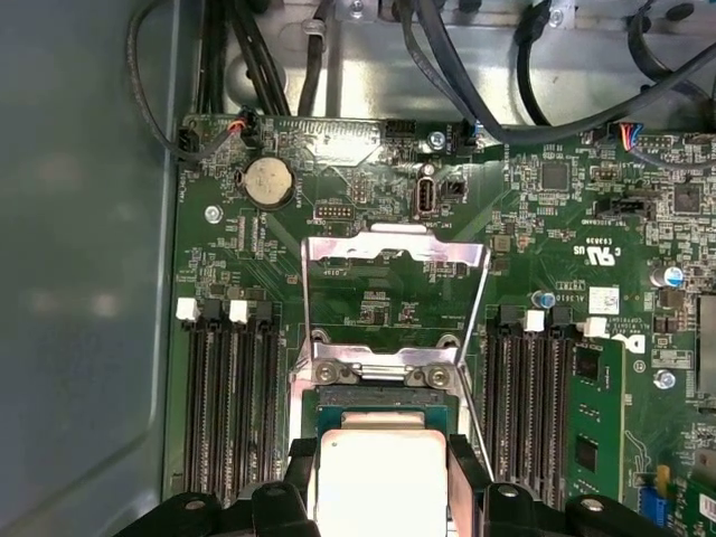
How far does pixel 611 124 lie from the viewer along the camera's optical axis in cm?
18.0

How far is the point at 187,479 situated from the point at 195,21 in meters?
0.20

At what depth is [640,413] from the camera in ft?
0.61

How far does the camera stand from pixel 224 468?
184 mm

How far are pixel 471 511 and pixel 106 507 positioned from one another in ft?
0.40

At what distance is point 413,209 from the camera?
190 millimetres

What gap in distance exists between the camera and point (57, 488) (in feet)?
0.40

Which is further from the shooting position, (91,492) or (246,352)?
(246,352)

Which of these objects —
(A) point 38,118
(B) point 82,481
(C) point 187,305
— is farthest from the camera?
(C) point 187,305

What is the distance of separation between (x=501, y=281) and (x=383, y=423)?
8.2 cm

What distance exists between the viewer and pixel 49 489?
0.12 m

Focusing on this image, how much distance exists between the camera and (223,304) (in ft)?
0.57

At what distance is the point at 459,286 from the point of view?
0.619 feet

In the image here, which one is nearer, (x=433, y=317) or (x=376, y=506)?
(x=376, y=506)

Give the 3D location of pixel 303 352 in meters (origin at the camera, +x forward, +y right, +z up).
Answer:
(0.182, -0.021, -0.033)

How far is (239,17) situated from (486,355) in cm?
18.5

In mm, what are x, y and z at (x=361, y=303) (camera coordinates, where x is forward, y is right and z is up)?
(188, 3, -13)

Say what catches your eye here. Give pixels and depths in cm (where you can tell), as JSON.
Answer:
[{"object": "cpu cover", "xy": [397, 253]}, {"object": "green motherboard", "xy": [536, 223], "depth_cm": 19.0}]
